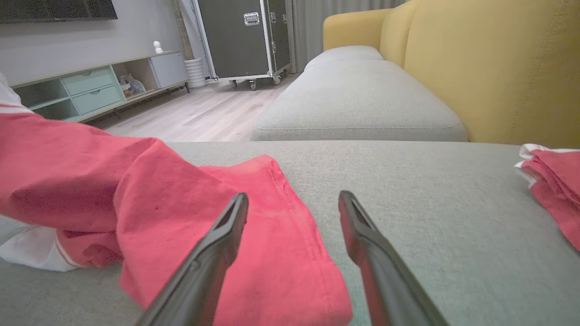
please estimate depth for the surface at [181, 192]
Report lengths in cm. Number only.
17.6
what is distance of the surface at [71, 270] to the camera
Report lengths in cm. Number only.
19.6
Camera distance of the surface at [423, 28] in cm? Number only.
95.8
